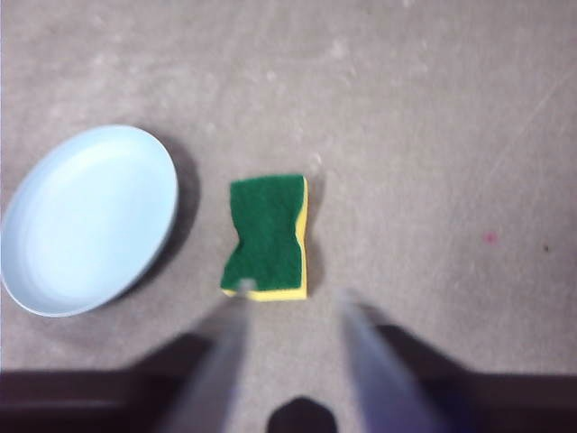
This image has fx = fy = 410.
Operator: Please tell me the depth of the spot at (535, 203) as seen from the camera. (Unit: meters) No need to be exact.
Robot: Estimated at 0.31 m.
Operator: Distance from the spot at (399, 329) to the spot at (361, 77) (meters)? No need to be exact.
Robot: Best guess: 0.35 m.
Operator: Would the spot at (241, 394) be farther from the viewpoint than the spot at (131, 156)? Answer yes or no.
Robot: No.
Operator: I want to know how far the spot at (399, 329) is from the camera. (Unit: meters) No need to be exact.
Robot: Roughly 0.10 m.
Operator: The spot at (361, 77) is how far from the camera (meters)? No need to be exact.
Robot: It's roughly 0.41 m from the lens.
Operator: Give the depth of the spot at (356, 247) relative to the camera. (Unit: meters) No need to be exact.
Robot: Roughly 0.34 m from the viewpoint.
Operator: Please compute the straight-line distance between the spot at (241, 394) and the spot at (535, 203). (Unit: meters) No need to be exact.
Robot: roughly 0.27 m
